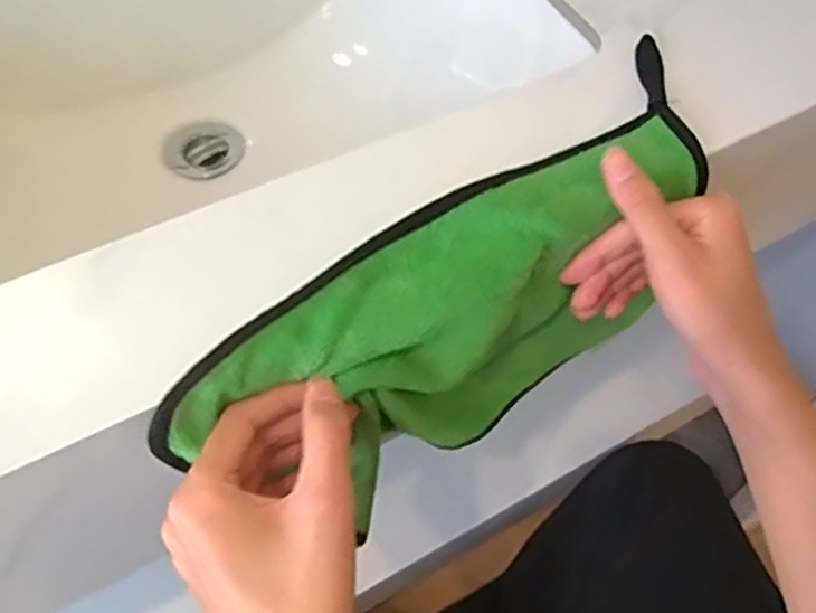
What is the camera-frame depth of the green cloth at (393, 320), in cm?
39.8
